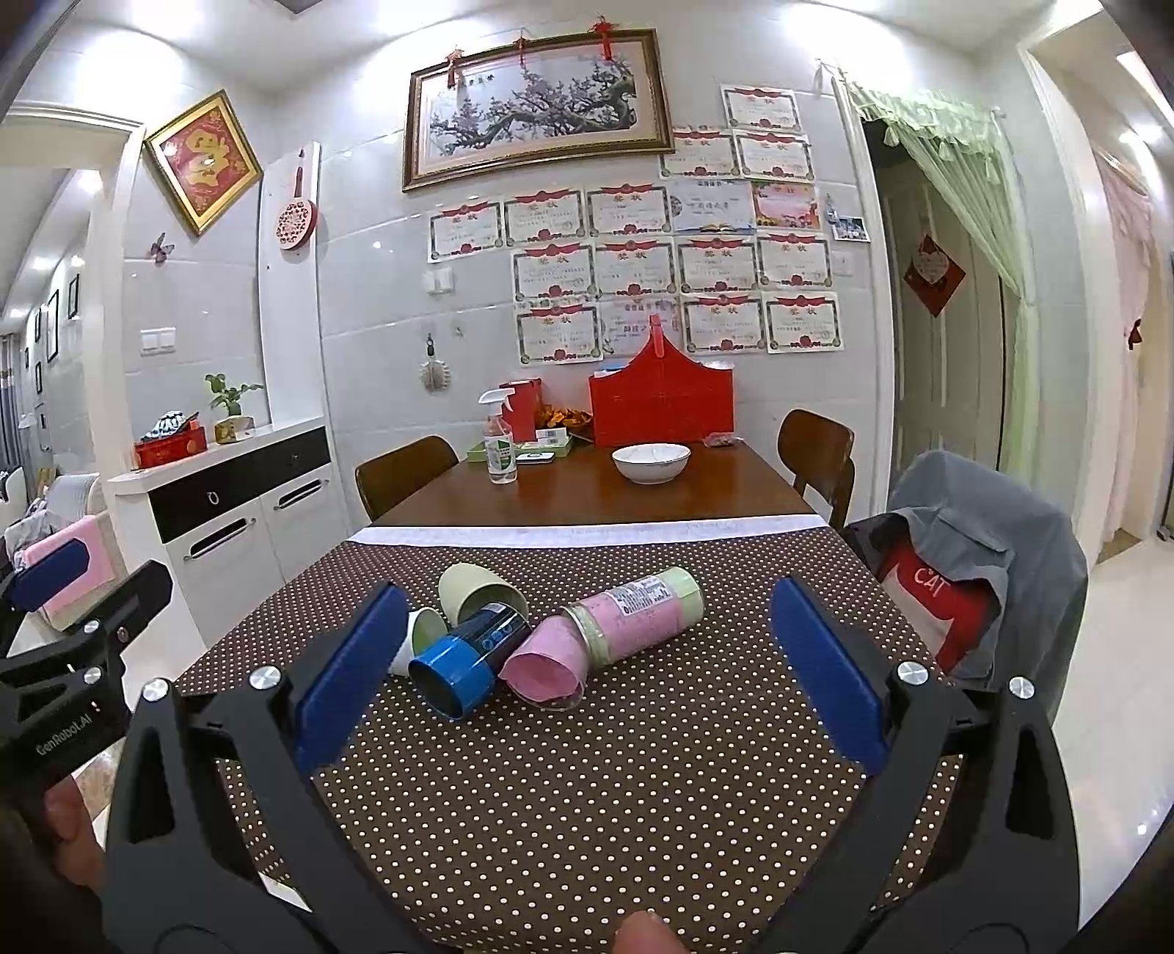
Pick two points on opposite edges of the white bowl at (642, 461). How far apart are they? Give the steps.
True span ≈ 14.6 cm
Edges: (615, 464), (686, 464)
Apparent span = 686 - 615 = 71 px
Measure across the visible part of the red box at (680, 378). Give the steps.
True span ≈ 41.5 cm
Edges: (589, 384), (733, 376)
Apparent span = √((733 - 589)² + (384 - 376)²) = 144 px
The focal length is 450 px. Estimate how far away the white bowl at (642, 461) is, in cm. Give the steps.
Distance from the camera = focal length · true span / apparent span = 450 · 14.6 / 71 = 92.5 cm
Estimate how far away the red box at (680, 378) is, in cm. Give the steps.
Distance from the camera = focal length · true span / apparent span = 450 · 41.5 / 144 = 129.7 cm
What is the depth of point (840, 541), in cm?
57.9
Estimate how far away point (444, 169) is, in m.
1.336
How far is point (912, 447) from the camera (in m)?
2.070
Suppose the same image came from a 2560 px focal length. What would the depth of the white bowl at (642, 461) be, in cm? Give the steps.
Distance from the camera = focal length · true span / apparent span = 2560 · 14.6 / 71 = 526.4 cm
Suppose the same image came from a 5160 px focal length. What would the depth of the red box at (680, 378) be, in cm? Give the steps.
Distance from the camera = focal length · true span / apparent span = 5160 · 41.5 / 144 = 1487.1 cm
